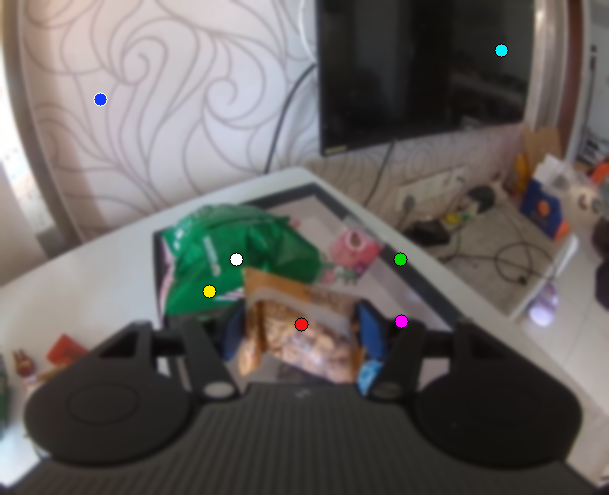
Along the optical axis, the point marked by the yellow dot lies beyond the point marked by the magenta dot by 6.9 cm.
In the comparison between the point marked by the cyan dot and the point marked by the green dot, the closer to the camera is the point marked by the green dot.
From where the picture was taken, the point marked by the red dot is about 12.3 cm away.
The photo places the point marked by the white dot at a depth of 17.5 cm.
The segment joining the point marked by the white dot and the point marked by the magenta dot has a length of 11.1 cm.
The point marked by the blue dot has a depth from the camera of 30.3 cm.
